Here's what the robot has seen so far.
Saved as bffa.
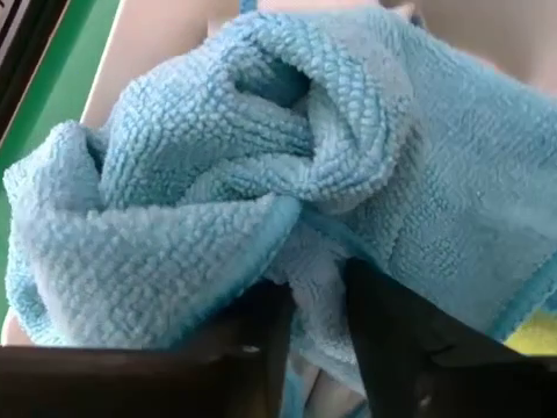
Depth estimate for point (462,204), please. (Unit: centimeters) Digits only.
9.5
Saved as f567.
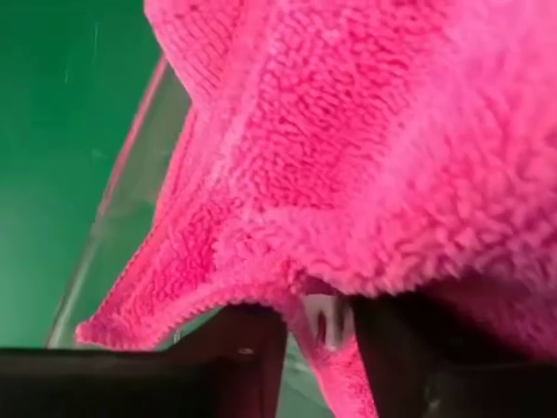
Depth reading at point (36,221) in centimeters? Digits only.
21.1
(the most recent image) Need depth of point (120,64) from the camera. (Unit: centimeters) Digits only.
18.0
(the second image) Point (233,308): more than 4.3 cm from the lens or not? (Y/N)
Y
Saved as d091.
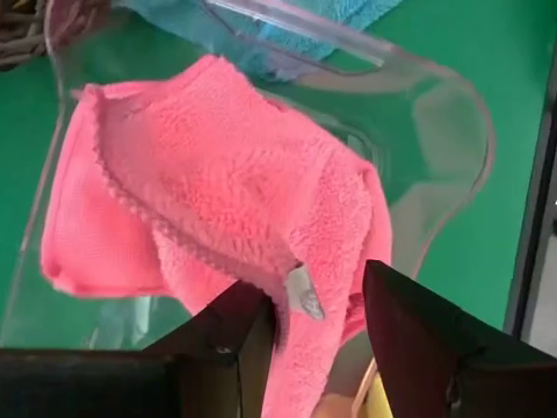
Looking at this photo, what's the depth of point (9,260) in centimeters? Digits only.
25.1
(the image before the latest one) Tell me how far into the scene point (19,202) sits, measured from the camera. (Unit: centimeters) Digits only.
21.2
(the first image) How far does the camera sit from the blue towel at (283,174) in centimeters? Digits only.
8.2
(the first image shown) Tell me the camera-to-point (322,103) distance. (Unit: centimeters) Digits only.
8.4
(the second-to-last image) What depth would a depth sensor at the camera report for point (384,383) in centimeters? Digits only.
7.9
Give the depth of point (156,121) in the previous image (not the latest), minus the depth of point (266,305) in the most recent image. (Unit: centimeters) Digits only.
9.8
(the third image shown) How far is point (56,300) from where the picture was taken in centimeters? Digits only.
25.3
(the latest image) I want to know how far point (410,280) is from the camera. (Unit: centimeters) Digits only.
9.0
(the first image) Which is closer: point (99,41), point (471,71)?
point (471,71)
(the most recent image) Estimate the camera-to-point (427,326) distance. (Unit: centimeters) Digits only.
6.7
